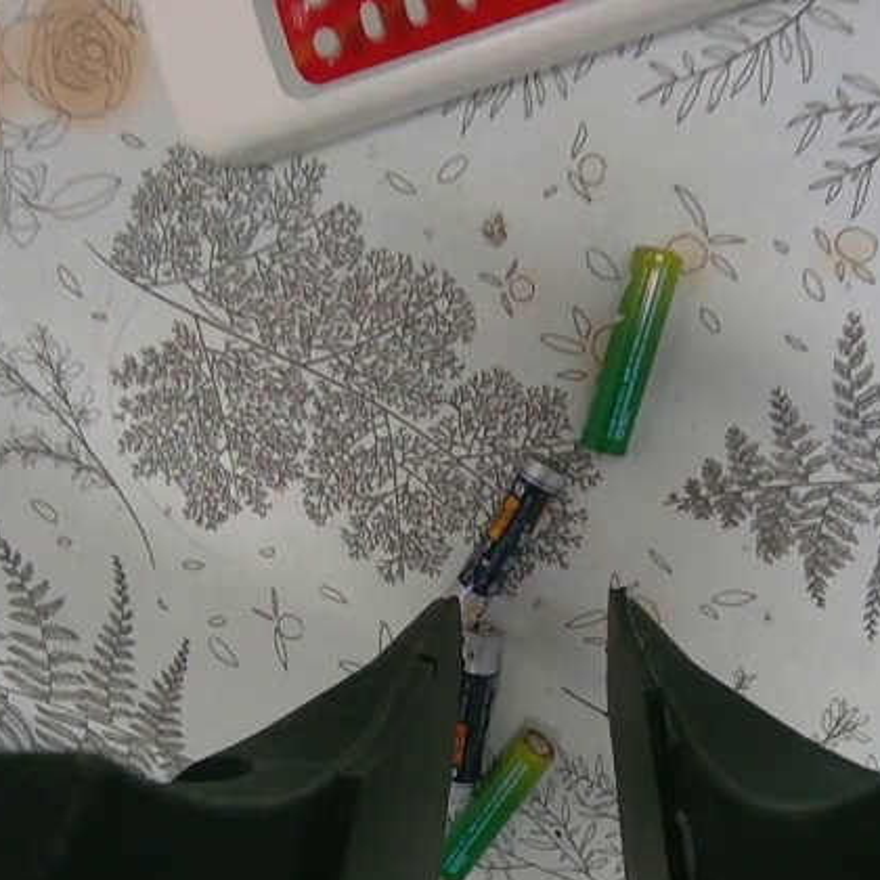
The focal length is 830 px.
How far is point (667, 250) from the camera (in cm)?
17.1
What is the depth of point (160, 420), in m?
0.20
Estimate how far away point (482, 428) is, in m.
0.19
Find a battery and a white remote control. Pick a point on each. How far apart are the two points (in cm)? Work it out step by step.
Battery: at (646, 304), depth ≈ 16.5 cm
White remote control: at (269, 78), depth ≈ 16.4 cm
Difference in the image plane ≈ 8.8 cm
Depth difference = 16.5 - 16.4 = 0.1 cm
Distance = √(difference in the image plane² + depth difference²) = √(8.8² + 0.1²) = 8.8 cm
